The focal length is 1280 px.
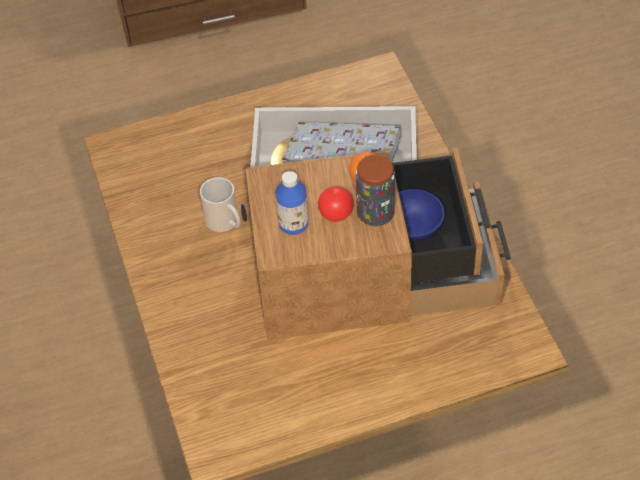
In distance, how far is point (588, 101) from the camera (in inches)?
164.00

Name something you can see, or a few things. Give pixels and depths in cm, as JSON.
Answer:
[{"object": "mug", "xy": [219, 205], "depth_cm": 283.8}, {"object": "jar", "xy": [375, 190], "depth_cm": 249.5}]

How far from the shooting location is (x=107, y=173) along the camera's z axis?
3035 mm

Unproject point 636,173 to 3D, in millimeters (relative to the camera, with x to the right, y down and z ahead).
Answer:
(982, -206, 3969)

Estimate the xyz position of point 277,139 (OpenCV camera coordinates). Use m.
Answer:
(-0.102, -0.242, 3.076)

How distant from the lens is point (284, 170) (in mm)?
2693

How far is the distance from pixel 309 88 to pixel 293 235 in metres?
0.702

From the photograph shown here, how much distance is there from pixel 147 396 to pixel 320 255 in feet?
3.851

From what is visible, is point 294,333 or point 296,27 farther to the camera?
point 296,27

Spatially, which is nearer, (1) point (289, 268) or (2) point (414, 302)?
(1) point (289, 268)

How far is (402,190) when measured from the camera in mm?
2796

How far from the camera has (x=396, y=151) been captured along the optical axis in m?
3.037

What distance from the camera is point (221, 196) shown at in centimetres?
292.7

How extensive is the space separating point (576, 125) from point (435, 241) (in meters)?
1.555

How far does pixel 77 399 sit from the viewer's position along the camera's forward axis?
3.547 m

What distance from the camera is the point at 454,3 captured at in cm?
448.1

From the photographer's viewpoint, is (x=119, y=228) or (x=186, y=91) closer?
(x=119, y=228)

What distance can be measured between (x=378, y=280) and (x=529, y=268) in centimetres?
125.7
